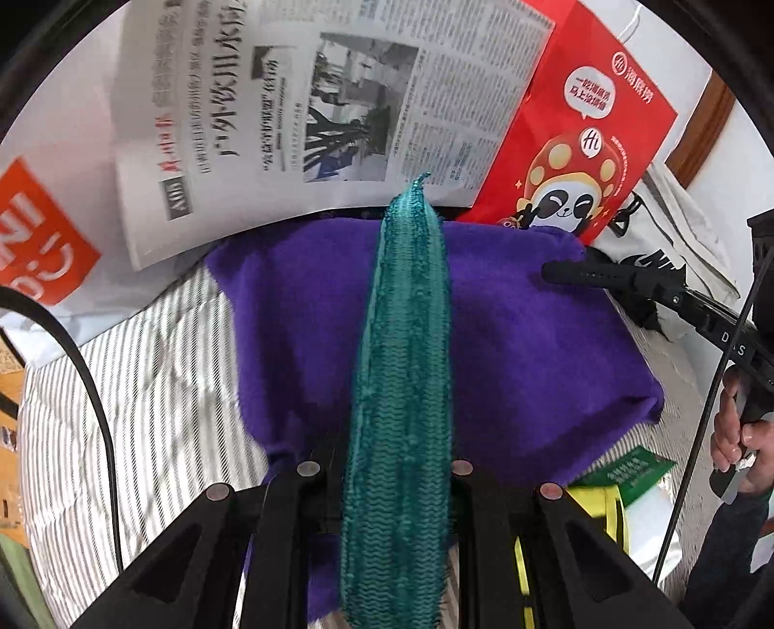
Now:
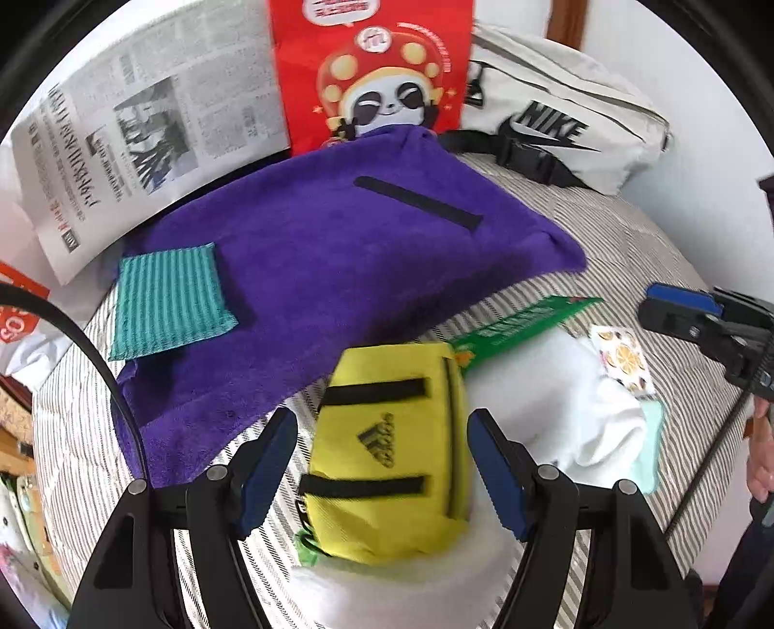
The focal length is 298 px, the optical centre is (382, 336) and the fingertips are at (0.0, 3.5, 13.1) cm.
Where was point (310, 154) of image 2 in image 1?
[490, 227]
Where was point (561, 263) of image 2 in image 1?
[649, 417]
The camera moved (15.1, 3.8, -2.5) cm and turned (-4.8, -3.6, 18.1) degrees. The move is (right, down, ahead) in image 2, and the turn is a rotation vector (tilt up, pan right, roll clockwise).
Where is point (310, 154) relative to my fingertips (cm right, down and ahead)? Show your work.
In image 1: (490, 227)
Lens distortion: too large to triangulate
Estimated depth ≈ 25.5 cm
Right of the camera ≈ -7.3 cm
Down from the camera ≈ -18.5 cm
From the fingertips = (right, down, depth) − fingertips = (-7.3, -18.5, 25.5) − (0.0, 3.5, 13.1) = (-7.3, -22.0, 12.4) cm
Between the fingers? no
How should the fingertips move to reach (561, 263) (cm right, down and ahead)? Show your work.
In image 1: (649, 417)
Lens distortion: too large to triangulate
Estimated depth ≈ 22.0 cm
Right of the camera ≈ 15.6 cm
Down from the camera ≈ -6.4 cm
From the fingertips = (right, down, depth) − fingertips = (15.6, -6.4, 22.0) − (0.0, 3.5, 13.1) = (15.6, -9.9, 8.9) cm
Between the fingers? no
